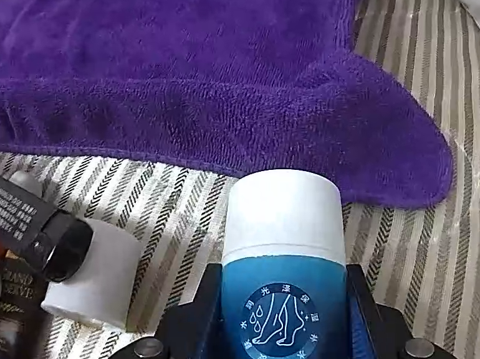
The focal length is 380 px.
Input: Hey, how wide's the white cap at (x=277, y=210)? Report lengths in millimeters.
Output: 32 millimeters.
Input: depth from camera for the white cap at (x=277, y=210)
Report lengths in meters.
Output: 0.10 meters.
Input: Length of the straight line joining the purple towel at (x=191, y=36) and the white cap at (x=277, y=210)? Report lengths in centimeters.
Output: 13 centimeters.
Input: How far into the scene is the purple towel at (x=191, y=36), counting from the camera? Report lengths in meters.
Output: 0.19 meters.
